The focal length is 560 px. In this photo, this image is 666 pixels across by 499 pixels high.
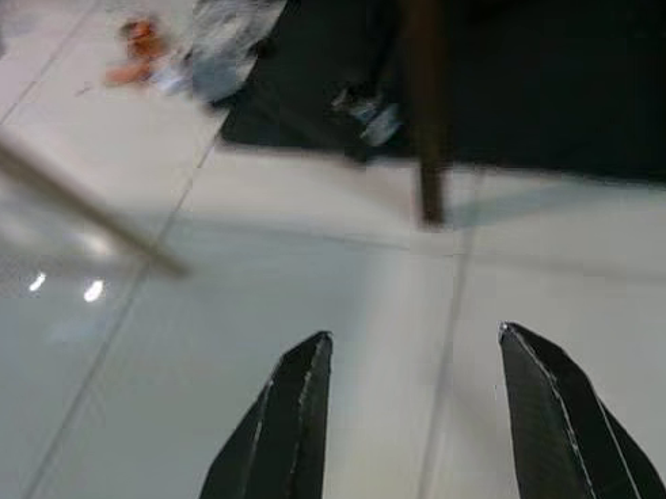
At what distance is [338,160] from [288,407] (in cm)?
96.8

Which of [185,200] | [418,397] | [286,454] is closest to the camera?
[286,454]

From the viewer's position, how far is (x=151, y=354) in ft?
2.874

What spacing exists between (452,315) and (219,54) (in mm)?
815

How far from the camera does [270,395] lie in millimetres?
83

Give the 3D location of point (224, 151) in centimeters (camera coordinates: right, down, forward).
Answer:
(-20.9, -19.0, 109.9)

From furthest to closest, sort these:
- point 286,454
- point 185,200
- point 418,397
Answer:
point 185,200 → point 418,397 → point 286,454

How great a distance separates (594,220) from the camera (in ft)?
2.872

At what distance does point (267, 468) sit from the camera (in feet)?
0.231

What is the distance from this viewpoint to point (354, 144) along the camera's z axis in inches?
39.87

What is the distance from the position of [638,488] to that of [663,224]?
0.935 metres

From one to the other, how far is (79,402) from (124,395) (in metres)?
0.073

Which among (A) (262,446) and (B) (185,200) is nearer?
(A) (262,446)

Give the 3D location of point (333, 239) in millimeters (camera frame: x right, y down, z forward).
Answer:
(1, -16, 924)

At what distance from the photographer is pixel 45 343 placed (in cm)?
92.6

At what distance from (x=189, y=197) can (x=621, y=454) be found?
1.024 meters

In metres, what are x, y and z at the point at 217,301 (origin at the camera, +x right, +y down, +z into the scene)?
(-0.184, 0.085, 0.900)

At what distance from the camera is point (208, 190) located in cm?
104.4

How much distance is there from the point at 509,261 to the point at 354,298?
0.250 meters

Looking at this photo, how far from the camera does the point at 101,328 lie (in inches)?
36.29

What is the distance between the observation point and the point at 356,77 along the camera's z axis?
1.033 meters

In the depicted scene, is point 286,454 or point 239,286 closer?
point 286,454

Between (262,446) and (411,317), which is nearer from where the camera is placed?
(262,446)
